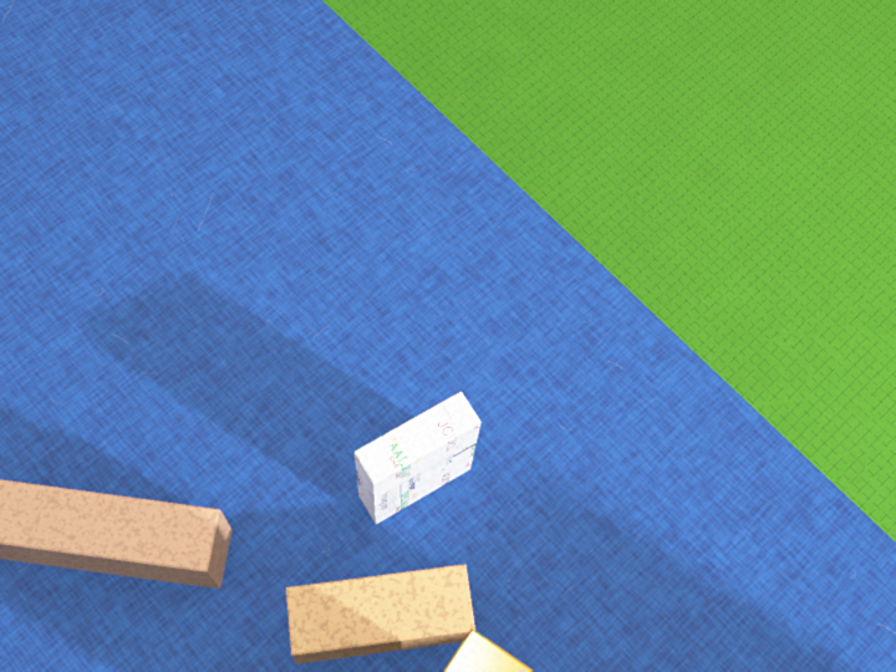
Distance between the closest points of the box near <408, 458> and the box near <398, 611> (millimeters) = 30
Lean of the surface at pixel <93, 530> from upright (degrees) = 90
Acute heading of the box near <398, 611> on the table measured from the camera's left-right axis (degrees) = 8
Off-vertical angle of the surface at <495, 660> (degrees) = 90
